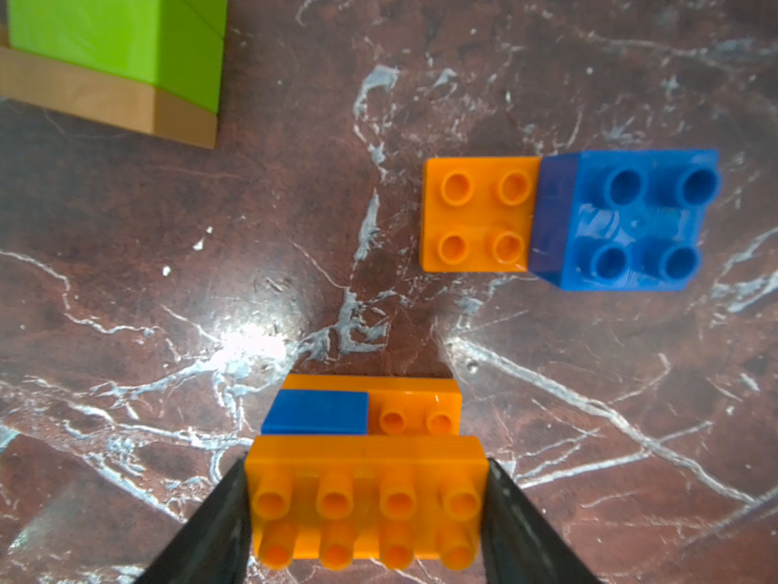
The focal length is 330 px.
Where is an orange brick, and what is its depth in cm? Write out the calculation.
Pixel: (480, 193)
Opposite edges: (422, 214), (532, 214)
Size in the image = 532 - 422 = 110 px
Real size: about 3.3 cm
Distance from the camera = focal length * real size / size in the image = 330 * 3.3 / 110 = 9.9 cm
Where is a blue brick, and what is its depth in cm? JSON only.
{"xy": [619, 211], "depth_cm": 7.9}
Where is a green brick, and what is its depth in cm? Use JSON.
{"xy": [149, 41], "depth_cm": 7.0}
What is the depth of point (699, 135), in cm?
10.0
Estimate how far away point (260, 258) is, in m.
0.11
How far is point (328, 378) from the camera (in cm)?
11.9
